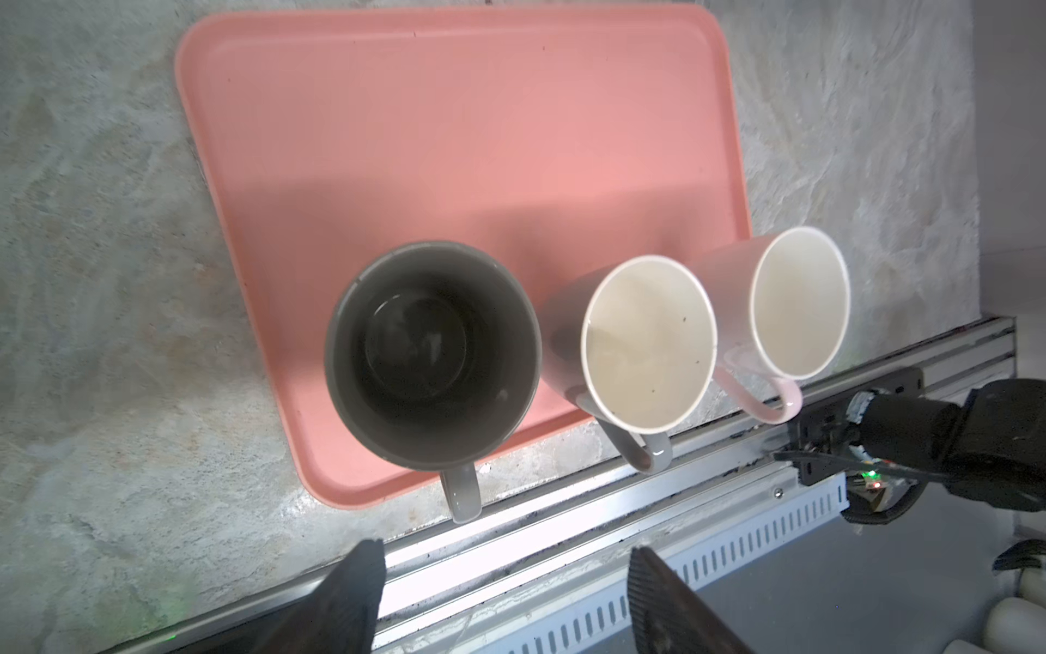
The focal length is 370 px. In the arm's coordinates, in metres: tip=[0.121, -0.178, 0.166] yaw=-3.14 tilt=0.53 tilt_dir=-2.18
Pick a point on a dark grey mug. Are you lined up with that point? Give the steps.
Dark grey mug: pixel (433, 353)
Spot straight below the gripper: (451, 466)
Offset right in the image ≈ 0.005 m, after correcting for the viewing angle (in raw pixels, the point is left of the landing spot)
Offset up in the image ≈ 0.042 m
Image right, in the arm's axes = (cos(yaw), sin(yaw)) = (cos(-3.14), sin(-3.14)) = (-1.000, -0.002)
Image up, in the arm's axes = (-sin(yaw), cos(yaw)) = (0.002, -1.000)
Move = offset right * image right + offset up * image up = 0.005 * (-1.000, -0.002) + 0.042 * (0.002, -1.000) = (-0.005, -0.042) m
Target = tip + move = (0.121, -0.178) + (-0.005, -0.042) = (0.116, -0.220) m
Distance to move = sqrt((-0.005)^2 + (-0.042)^2) = 0.042 m
Lined up (within 0.02 m)? 0.042 >= 0.02, so no
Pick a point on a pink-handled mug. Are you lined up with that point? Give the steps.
Pink-handled mug: pixel (801, 303)
Spot straight below the gripper: (451, 466)
Offset right in the image ≈ 0.238 m
Offset up in the image ≈ 0.073 m
Image right, in the arm's axes = (cos(yaw), sin(yaw)) = (cos(-3.14), sin(-3.14)) = (-1.000, -0.002)
Image up, in the arm's axes = (-sin(yaw), cos(yaw)) = (0.002, -1.000)
Move = offset right * image right + offset up * image up = 0.238 * (-1.000, -0.002) + 0.073 * (0.002, -1.000) = (-0.238, -0.073) m
Target = tip + move = (0.121, -0.178) + (-0.238, -0.073) = (-0.117, -0.251) m
Distance to move = sqrt((-0.238)^2 + (-0.073)^2) = 0.249 m
Lined up (within 0.02 m)? 0.249 >= 0.02, so no
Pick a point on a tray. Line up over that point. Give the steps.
Tray: pixel (452, 142)
Spot straight below the gripper: (451, 466)
Offset right in the image ≈ 0.019 m
Offset up in the image ≈ 0.176 m
Image right, in the arm's axes = (cos(yaw), sin(yaw)) = (cos(-3.14), sin(-3.14)) = (-1.000, -0.002)
Image up, in the arm's axes = (-sin(yaw), cos(yaw)) = (0.002, -1.000)
Move = offset right * image right + offset up * image up = 0.019 * (-1.000, -0.002) + 0.176 * (0.002, -1.000) = (-0.019, -0.176) m
Target = tip + move = (0.121, -0.178) + (-0.019, -0.176) = (0.102, -0.354) m
Distance to move = sqrt((-0.019)^2 + (-0.176)^2) = 0.177 m
Lined up to begin with (within 0.02 m)? 0.177 >= 0.02, so no
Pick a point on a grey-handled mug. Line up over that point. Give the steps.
Grey-handled mug: pixel (649, 342)
Spot straight below the gripper: (451, 466)
Offset right in the image ≈ 0.132 m
Offset up in the image ≈ 0.049 m
Image right, in the arm's axes = (cos(yaw), sin(yaw)) = (cos(-3.14), sin(-3.14)) = (-1.000, -0.002)
Image up, in the arm's axes = (-sin(yaw), cos(yaw)) = (0.002, -1.000)
Move = offset right * image right + offset up * image up = 0.132 * (-1.000, -0.002) + 0.049 * (0.002, -1.000) = (-0.132, -0.049) m
Target = tip + move = (0.121, -0.178) + (-0.132, -0.049) = (-0.011, -0.227) m
Distance to move = sqrt((-0.132)^2 + (-0.049)^2) = 0.141 m
Lined up to begin with (within 0.02 m)? 0.141 >= 0.02, so no
